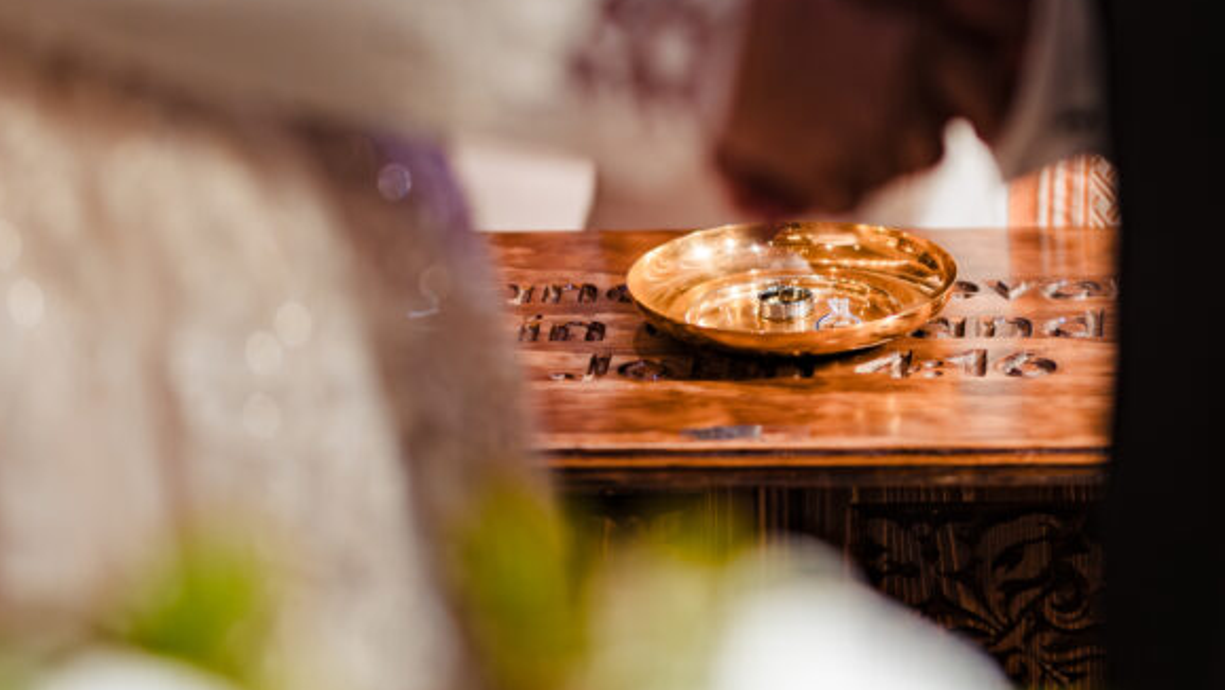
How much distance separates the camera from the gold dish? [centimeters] 137.5 cm
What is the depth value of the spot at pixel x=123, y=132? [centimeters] 83.9 cm
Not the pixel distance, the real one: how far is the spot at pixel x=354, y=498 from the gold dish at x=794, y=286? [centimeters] 53.0 cm
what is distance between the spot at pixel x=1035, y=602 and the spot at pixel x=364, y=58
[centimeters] 60.1 cm
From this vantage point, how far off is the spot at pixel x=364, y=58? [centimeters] 80.2 cm
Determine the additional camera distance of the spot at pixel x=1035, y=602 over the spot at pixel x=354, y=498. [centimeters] 46.0 cm
